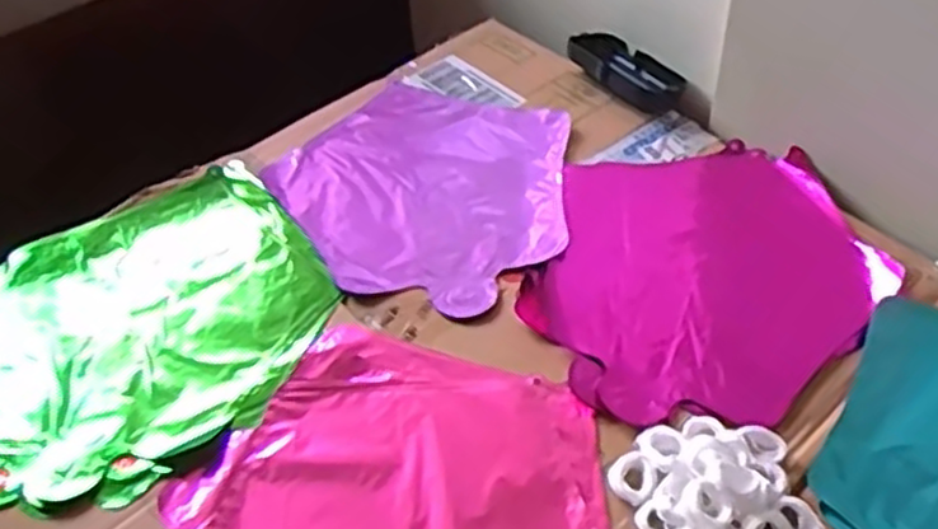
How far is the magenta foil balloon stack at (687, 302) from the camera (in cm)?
61.0
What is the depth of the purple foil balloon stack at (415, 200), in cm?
68.5
